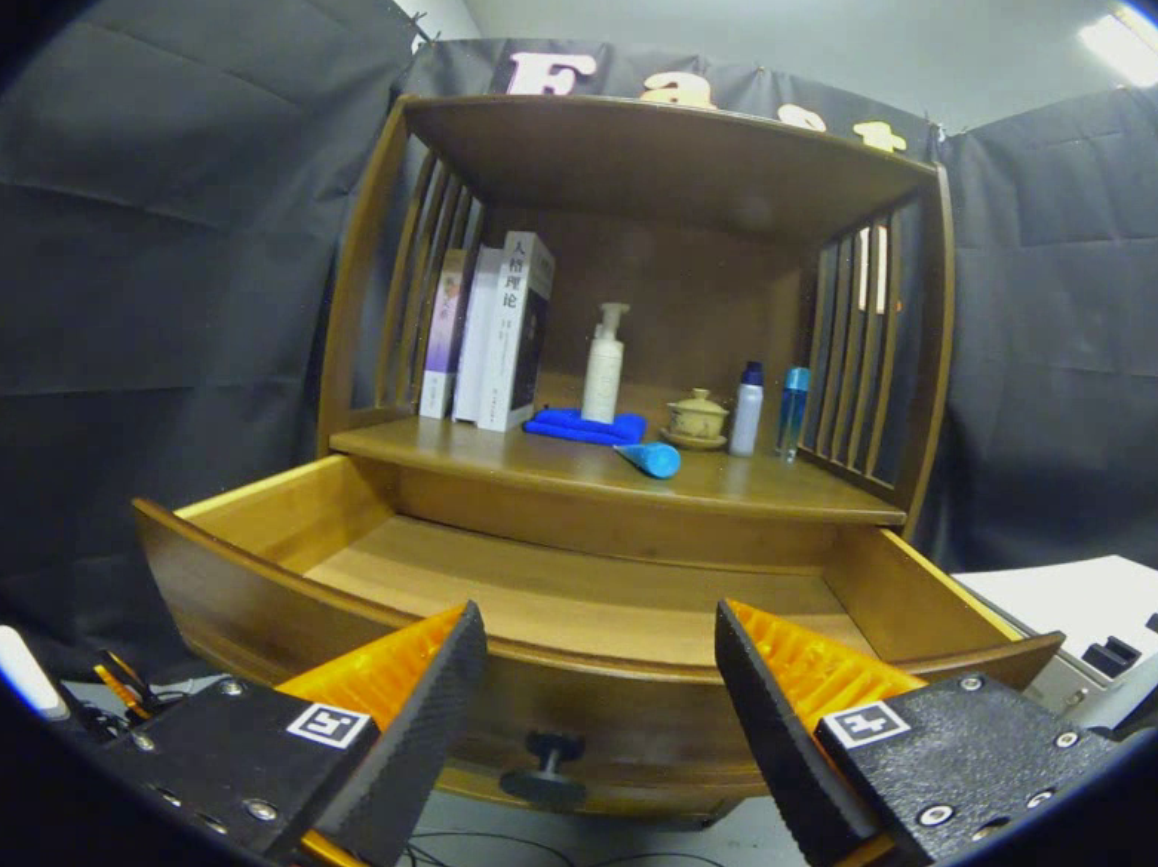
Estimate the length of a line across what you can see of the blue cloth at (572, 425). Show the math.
Actual size ~ 13.8 cm
Opposite edges: (528, 422), (645, 431)
Size in the image = sqrt((645 - 528)**2 + (431 - 422)**2) = 117 px
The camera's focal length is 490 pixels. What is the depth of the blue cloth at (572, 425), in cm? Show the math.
Distance = focal length * actual size / size in the image = 490 * 13.8 / 117 = 57.8 cm
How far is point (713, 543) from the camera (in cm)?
45.5
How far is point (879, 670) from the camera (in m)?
0.084
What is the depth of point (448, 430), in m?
0.509
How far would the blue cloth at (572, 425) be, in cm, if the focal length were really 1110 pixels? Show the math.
Distance = focal length * actual size / size in the image = 1110 * 13.8 / 117 = 130.9 cm
